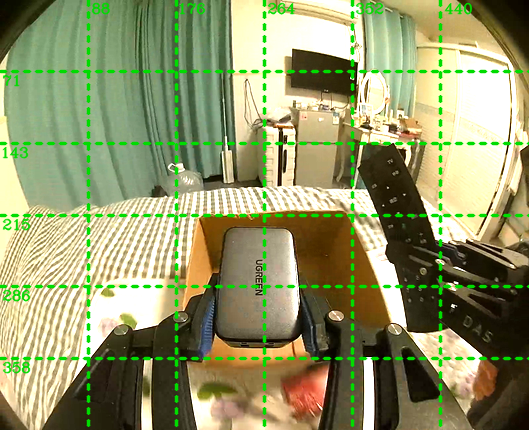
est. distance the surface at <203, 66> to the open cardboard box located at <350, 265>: 212.9 centimetres
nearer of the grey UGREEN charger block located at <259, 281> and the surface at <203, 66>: The grey UGREEN charger block located at <259, 281>
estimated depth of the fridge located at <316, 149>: 169.1 centimetres
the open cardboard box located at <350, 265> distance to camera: 27.0 centimetres
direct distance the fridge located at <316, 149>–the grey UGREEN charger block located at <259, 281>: 183.7 centimetres
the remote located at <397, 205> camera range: 11.7 centimetres
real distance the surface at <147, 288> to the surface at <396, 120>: 260.0 centimetres
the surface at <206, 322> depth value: 7.5 centimetres
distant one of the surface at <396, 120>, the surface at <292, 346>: The surface at <396, 120>
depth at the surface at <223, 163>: 211.4 centimetres
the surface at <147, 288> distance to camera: 28.9 centimetres
